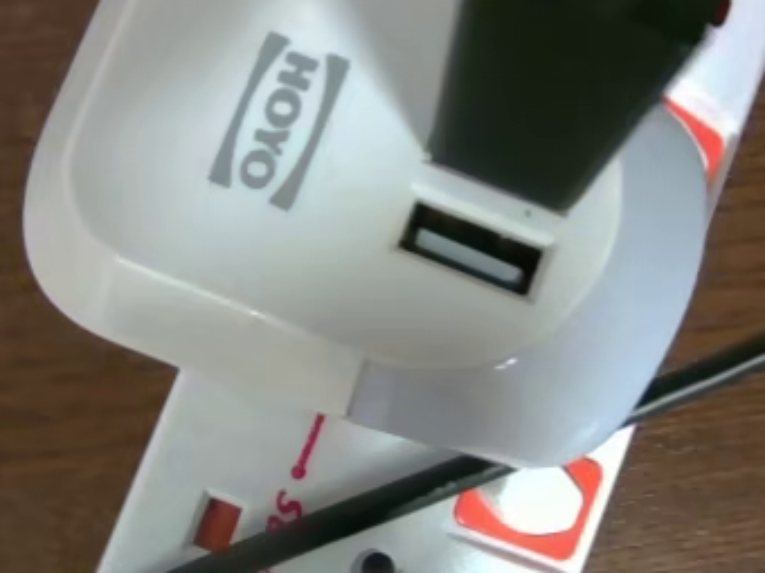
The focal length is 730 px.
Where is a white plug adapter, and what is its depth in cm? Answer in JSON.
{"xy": [262, 243], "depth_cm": 6.7}
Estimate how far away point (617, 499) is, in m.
0.132
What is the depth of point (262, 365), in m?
0.071
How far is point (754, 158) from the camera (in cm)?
13.7
